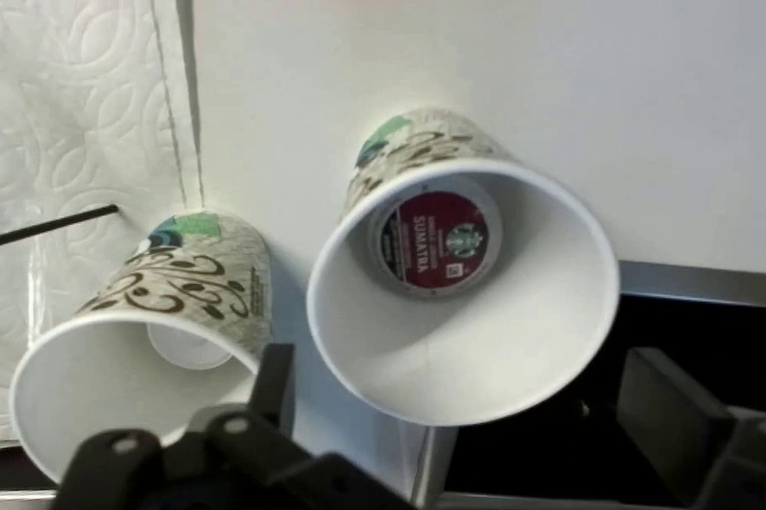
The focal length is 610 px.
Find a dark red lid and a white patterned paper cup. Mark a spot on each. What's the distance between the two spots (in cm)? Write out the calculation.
Dark red lid: at (438, 237), depth: about 23.1 cm
White patterned paper cup: at (521, 334), depth: about 21.5 cm
Difference in the image plane: about 4.5 cm
Depth difference = 23.1 - 21.5 = 1.6 cm
Straight-line distance = sqrt(difference in the image plane^2 + depth difference^2) = sqrt(4.5^2 + 1.6^2) = 4.8 cm
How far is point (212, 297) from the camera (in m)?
0.21
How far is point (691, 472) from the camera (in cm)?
12.9
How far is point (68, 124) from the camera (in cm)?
26.1
